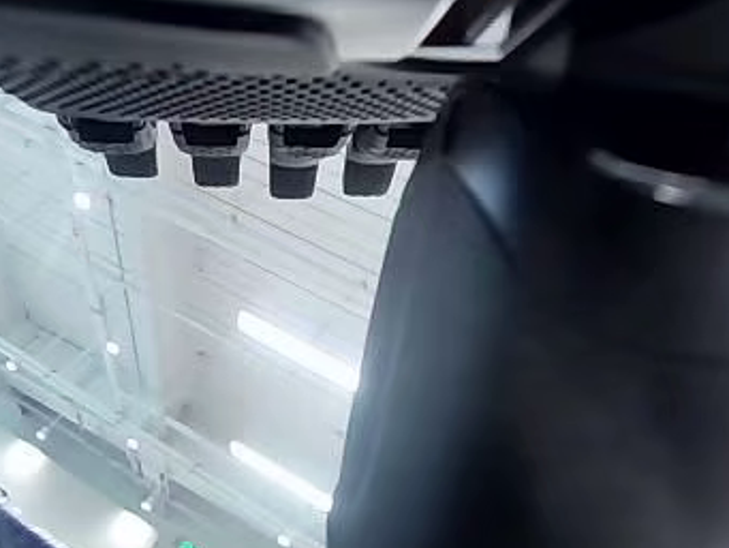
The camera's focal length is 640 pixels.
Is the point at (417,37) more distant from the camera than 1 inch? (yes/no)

yes

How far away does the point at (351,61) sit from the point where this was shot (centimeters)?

5.5 centimeters

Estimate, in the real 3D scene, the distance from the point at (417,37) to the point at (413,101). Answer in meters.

0.020 meters

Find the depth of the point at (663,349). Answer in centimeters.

5.0 centimeters

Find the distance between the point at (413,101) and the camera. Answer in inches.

2.8 inches

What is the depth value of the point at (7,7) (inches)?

1.7 inches

